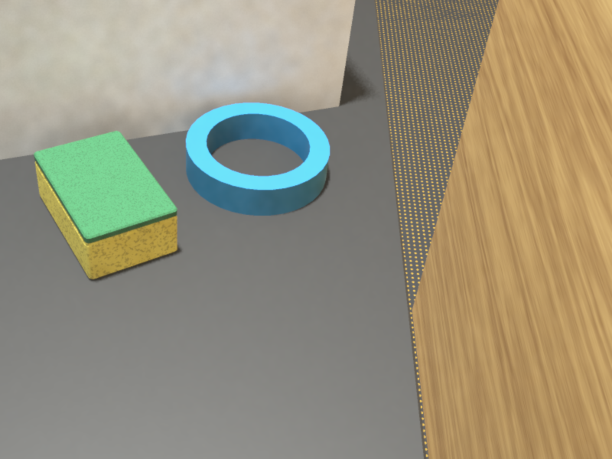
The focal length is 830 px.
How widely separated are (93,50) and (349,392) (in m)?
0.293

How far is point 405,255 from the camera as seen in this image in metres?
1.544

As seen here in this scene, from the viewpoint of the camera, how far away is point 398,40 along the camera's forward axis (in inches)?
84.03

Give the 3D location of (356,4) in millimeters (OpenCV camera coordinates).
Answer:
(51, -227, 837)

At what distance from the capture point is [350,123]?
681 millimetres

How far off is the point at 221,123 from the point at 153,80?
2.31 inches

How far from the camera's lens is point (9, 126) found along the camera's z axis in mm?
588

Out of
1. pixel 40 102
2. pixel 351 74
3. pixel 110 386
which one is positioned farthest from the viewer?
pixel 351 74

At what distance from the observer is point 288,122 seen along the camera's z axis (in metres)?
0.633

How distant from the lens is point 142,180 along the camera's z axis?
1.781ft

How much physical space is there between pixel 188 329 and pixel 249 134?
200 millimetres

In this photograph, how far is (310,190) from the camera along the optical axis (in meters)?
0.593

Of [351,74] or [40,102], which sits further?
[351,74]

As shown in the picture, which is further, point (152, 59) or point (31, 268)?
point (152, 59)

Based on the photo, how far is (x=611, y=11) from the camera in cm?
69.8

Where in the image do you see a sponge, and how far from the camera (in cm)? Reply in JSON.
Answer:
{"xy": [106, 203], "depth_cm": 52.3}

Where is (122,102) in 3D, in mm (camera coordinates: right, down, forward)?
(-135, -94, 611)
